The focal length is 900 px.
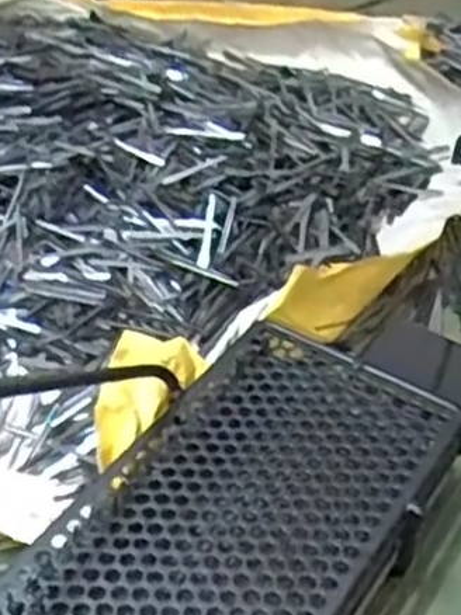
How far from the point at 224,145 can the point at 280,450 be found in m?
0.365

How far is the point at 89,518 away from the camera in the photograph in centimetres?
46.3

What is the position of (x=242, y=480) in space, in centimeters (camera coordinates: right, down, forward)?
(0.6, 9.5, 49.0)

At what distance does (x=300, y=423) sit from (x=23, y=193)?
0.355m

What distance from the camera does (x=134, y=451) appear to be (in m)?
0.504

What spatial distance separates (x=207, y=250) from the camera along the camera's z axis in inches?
27.70

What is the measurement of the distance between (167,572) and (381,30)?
748 mm

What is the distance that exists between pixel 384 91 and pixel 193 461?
631mm

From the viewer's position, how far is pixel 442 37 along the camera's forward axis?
1.097 meters

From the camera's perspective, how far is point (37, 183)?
0.763m

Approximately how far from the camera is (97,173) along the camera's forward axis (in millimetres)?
781

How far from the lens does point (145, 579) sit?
0.437 meters

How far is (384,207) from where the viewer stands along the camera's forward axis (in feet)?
2.711

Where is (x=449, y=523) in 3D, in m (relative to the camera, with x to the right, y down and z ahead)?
(0.131, 0.131, 0.557)

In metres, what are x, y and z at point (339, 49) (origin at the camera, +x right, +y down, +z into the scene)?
(0.121, -0.291, 1.035)

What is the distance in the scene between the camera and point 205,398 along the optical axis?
54.2cm

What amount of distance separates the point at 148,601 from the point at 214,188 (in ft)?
1.321

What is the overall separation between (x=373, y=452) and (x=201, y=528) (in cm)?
11.1
